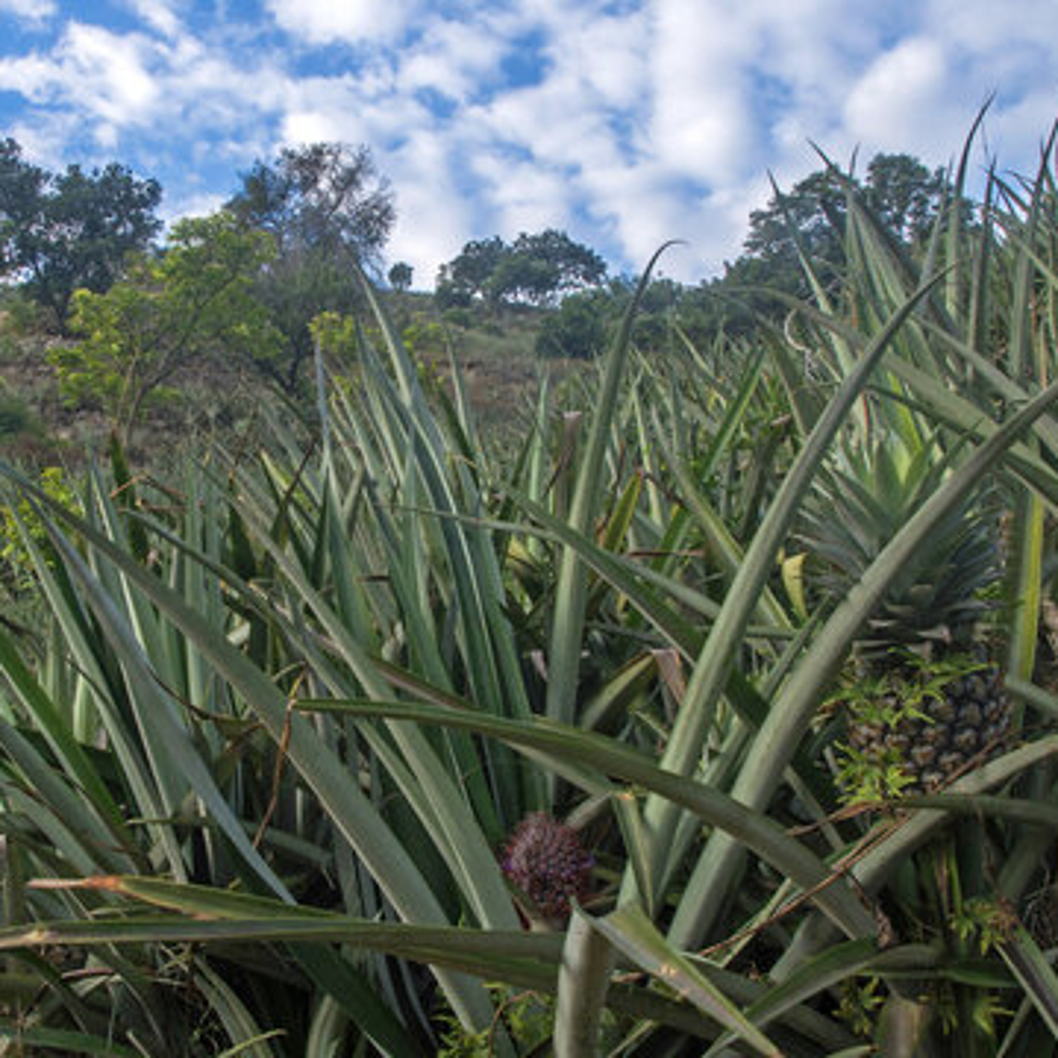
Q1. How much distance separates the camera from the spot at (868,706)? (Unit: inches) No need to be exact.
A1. 35 inches.

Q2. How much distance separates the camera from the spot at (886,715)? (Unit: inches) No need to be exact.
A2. 35 inches.

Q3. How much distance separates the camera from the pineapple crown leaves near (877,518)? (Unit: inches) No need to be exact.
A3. 35 inches.

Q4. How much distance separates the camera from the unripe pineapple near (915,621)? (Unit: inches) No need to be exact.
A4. 35 inches.

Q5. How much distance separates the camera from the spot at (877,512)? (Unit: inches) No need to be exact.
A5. 35 inches.

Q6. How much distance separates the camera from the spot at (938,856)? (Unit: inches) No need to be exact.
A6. 36 inches.

